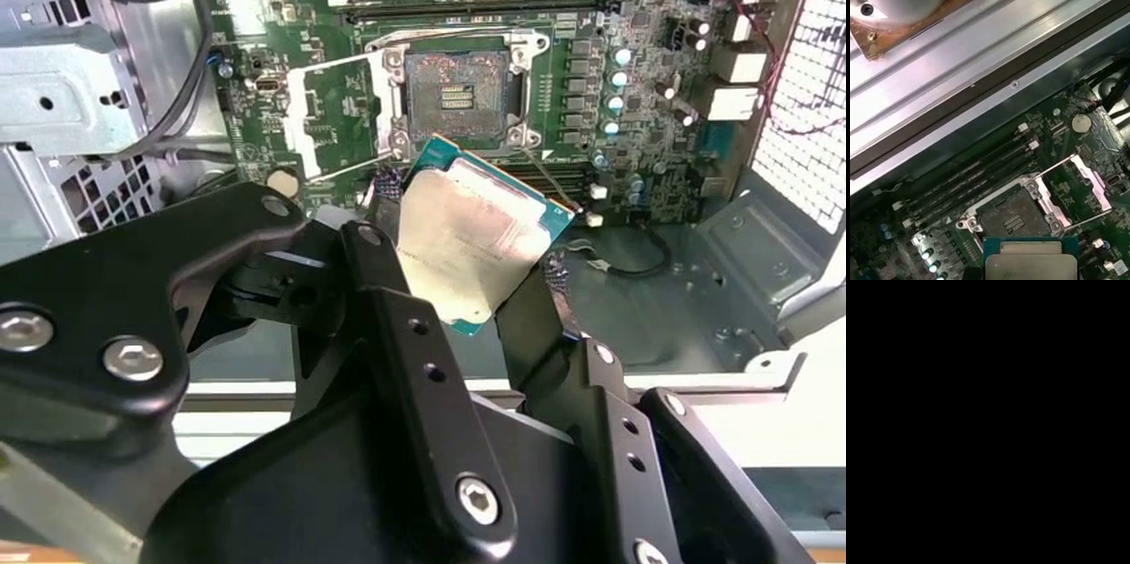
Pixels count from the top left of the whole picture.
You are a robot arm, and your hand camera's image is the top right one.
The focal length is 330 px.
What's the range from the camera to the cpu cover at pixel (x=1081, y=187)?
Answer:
13.2 inches
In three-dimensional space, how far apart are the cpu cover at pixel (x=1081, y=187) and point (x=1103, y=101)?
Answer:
3.8 inches
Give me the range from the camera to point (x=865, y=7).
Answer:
14.2 inches
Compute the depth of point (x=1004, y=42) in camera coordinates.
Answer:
14.9 inches
